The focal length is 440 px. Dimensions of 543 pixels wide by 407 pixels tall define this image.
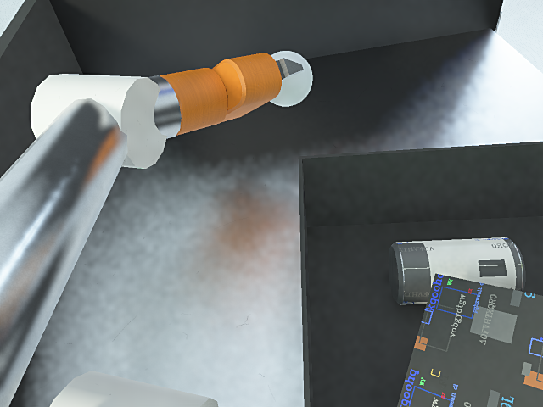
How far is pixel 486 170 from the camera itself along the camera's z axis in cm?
49.3

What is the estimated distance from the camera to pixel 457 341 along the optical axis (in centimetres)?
33.6

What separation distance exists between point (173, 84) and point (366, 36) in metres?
0.54

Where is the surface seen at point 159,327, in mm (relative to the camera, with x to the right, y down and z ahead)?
(-127, 141, 497)

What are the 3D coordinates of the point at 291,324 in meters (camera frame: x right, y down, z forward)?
(0.022, 0.133, 0.483)

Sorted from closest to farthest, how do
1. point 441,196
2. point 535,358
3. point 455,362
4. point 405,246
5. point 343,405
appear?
1. point 535,358
2. point 455,362
3. point 343,405
4. point 405,246
5. point 441,196

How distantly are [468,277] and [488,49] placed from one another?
23.24 inches

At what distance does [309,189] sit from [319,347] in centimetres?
17.9

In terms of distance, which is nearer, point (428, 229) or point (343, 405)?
point (343, 405)

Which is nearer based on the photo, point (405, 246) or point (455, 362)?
point (455, 362)

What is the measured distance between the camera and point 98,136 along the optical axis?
357 mm

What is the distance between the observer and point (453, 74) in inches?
31.18

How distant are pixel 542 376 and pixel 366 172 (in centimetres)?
26.4

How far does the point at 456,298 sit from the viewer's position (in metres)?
0.35

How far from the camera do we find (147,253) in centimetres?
57.5

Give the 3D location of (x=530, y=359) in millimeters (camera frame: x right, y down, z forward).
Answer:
(180, 108, 306)

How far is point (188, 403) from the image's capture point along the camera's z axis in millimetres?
296

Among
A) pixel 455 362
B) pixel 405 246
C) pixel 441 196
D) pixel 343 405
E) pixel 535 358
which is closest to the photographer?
pixel 535 358

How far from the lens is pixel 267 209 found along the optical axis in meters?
0.61

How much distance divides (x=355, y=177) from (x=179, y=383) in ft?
0.96

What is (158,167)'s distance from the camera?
69.5 cm

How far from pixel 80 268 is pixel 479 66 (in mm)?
748

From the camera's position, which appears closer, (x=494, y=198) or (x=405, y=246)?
(x=405, y=246)
